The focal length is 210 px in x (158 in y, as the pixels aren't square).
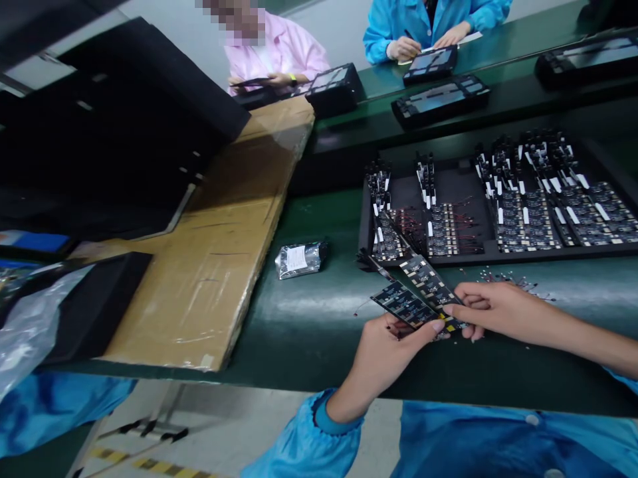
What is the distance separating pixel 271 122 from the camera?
911 mm

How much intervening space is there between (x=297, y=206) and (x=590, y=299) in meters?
0.618

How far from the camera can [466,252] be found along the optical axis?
0.274m

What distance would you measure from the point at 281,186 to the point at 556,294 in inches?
26.09

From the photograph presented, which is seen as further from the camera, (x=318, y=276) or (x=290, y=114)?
(x=290, y=114)

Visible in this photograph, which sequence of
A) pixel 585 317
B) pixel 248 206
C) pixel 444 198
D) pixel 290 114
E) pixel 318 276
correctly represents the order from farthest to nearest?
pixel 290 114 → pixel 248 206 → pixel 318 276 → pixel 444 198 → pixel 585 317

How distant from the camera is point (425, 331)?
9.06 inches

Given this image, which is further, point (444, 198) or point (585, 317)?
point (444, 198)

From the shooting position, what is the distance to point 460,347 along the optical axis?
239 millimetres

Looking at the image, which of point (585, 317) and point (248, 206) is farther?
point (248, 206)

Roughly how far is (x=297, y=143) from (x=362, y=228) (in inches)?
20.75

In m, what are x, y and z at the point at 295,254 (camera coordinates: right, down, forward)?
(-0.040, 0.042, 0.463)

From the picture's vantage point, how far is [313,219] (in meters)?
0.534

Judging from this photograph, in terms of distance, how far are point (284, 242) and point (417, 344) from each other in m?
0.387

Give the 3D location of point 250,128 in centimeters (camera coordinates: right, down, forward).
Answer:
(-25.0, -58.5, 96.4)

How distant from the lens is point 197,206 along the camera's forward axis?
79.8 centimetres

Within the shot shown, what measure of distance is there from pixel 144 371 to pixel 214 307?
0.211 m

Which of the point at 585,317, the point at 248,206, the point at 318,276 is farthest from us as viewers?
the point at 248,206

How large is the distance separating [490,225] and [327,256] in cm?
31.9

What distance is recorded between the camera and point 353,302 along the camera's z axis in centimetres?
36.7

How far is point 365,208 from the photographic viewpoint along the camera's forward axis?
1.331 feet

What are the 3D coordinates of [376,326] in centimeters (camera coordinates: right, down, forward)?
(6.8, 14.3, 24.6)

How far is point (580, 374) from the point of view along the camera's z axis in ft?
0.529
